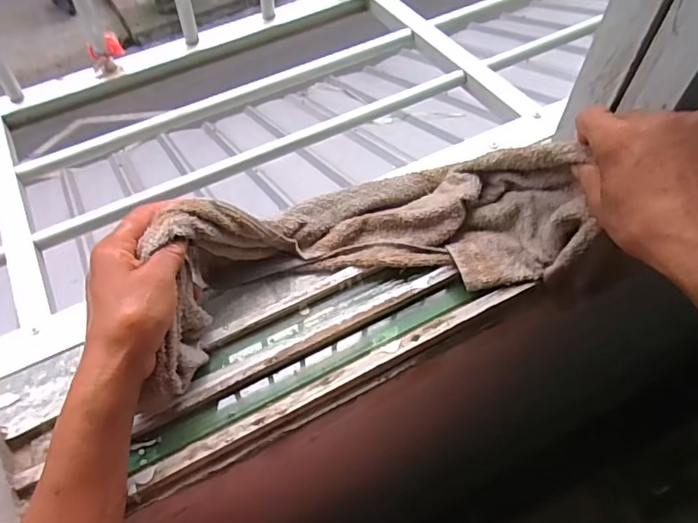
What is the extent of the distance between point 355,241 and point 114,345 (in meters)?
0.230

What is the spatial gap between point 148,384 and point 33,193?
6.573ft

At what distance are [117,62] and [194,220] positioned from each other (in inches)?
16.26

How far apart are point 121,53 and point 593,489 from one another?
99.6 cm

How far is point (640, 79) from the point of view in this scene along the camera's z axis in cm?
38.7

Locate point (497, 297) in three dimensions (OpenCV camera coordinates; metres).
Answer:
(0.121, 0.029, 0.445)

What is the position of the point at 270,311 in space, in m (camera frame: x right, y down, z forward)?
(-0.065, 0.042, 0.434)

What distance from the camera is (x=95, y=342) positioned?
1.060 feet

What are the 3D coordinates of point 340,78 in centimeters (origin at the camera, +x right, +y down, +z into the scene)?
(-4.2, -87.4, 252.9)

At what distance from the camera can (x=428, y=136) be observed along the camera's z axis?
202.4cm

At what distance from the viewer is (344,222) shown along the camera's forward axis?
0.475 m

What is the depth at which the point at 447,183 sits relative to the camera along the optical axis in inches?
19.62

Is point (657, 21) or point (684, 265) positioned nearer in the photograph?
point (684, 265)

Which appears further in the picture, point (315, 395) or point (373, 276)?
point (373, 276)

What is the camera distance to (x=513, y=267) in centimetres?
45.4

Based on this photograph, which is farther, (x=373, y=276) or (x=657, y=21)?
(x=373, y=276)

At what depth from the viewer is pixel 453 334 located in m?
0.432

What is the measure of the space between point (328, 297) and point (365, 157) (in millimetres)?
1634

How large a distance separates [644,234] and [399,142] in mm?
1757

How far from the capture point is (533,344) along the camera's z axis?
1083 mm

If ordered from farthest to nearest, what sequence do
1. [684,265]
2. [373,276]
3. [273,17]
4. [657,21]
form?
[273,17], [373,276], [657,21], [684,265]

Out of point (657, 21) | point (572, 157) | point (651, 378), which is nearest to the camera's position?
point (657, 21)

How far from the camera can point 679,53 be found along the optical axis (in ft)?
1.169
